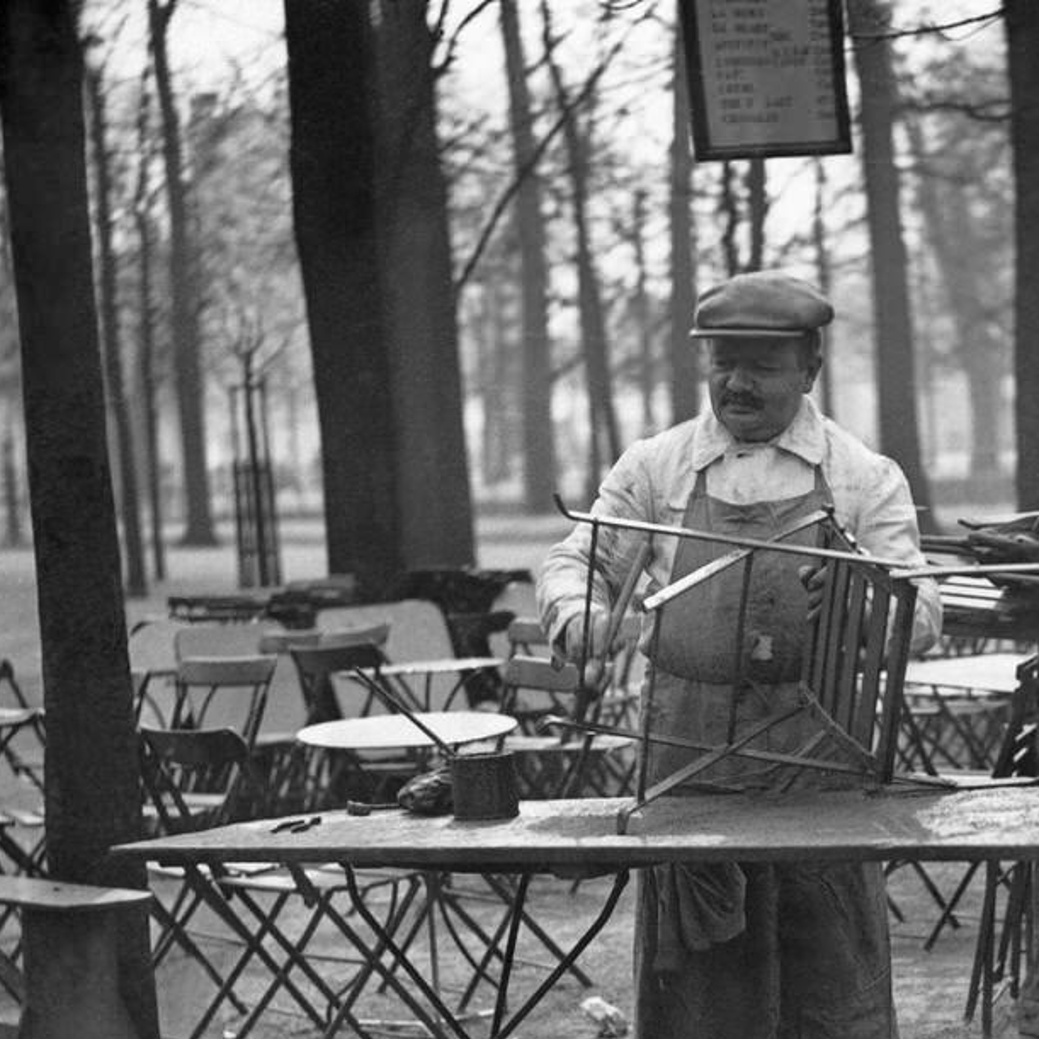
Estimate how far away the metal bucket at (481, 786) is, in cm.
505.5
